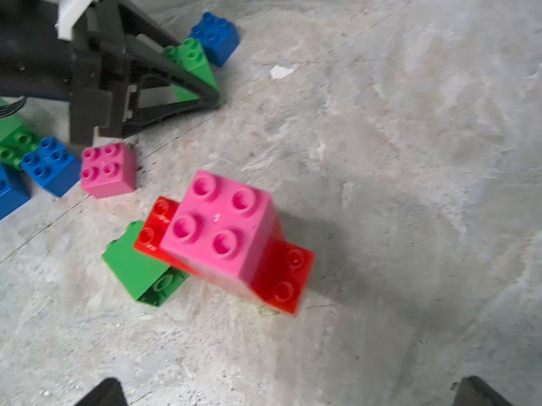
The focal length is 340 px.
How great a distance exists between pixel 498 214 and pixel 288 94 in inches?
7.15

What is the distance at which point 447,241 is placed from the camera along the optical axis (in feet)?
0.75

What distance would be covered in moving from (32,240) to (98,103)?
0.395 ft

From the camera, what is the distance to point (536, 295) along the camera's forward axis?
0.689 feet

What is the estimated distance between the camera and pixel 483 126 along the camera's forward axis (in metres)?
0.26

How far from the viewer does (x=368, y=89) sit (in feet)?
0.93

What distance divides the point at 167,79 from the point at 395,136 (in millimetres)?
177

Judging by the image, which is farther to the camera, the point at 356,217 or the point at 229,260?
the point at 356,217

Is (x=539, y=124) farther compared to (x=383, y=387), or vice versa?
(x=539, y=124)

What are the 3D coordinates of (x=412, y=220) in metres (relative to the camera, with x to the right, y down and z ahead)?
(0.101, 0.012, 0.236)

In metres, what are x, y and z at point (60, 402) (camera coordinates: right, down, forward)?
(-0.133, 0.118, 0.217)

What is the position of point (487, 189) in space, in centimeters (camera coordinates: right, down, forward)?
(15.7, -0.9, 23.9)

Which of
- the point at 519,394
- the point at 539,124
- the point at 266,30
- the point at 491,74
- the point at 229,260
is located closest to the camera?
the point at 229,260

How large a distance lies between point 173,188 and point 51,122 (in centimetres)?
13.2

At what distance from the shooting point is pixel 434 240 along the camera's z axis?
0.753 feet

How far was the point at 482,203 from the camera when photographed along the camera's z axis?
23.6 cm

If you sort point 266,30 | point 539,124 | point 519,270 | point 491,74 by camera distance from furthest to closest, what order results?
point 266,30 → point 491,74 → point 539,124 → point 519,270

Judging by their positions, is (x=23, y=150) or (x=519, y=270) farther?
(x=23, y=150)

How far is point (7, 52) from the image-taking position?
0.637 ft

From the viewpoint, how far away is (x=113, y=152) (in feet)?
0.84

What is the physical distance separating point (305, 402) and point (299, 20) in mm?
299

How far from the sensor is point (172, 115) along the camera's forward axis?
0.29 meters

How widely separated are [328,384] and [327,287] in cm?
5.5
